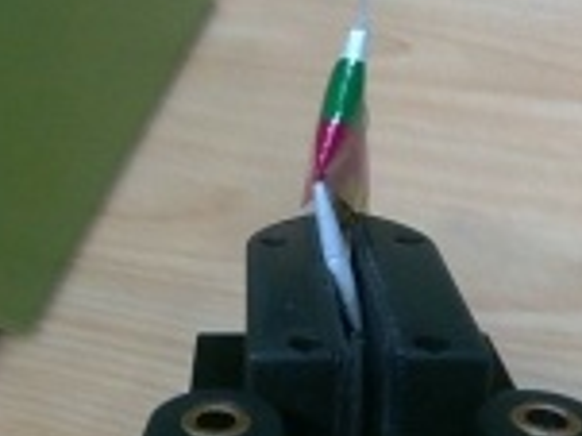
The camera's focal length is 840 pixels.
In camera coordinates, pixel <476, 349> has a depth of 7.8 centimetres.
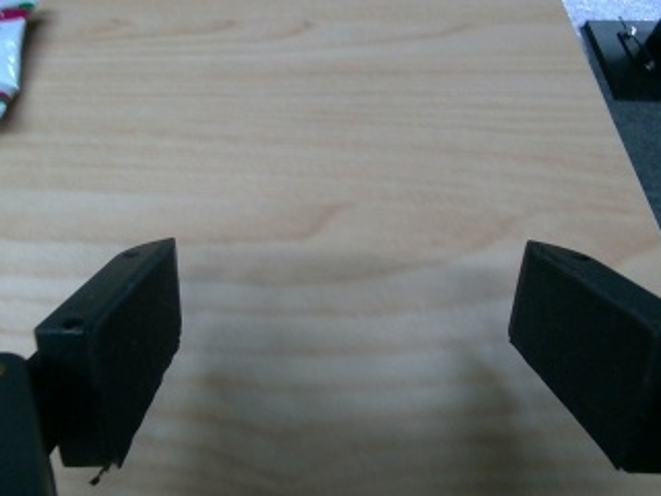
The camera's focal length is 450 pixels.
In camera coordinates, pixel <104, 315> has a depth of 6.5 centimetres.
